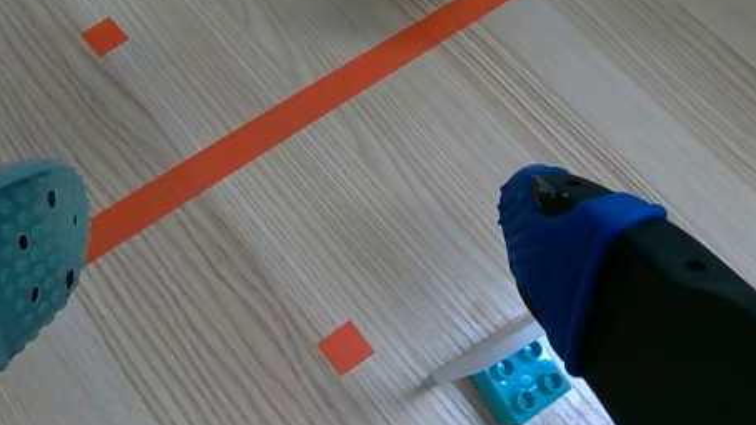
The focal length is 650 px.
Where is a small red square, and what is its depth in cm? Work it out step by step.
Position in the image: (342, 349)
Endpoints: (329, 360), (362, 335)
Size in pixels = √((362 - 329)² + (360 - 335)²) = 41 px
Actual size ≈ 2.0 cm
Depth = focal length · actual size / size in pixels = 650 · 2.0 / 41 = 31.7 cm
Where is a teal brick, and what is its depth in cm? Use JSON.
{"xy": [520, 384], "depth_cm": 28.9}
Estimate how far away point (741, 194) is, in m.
0.375
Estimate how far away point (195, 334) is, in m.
0.302
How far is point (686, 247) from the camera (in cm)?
8.8
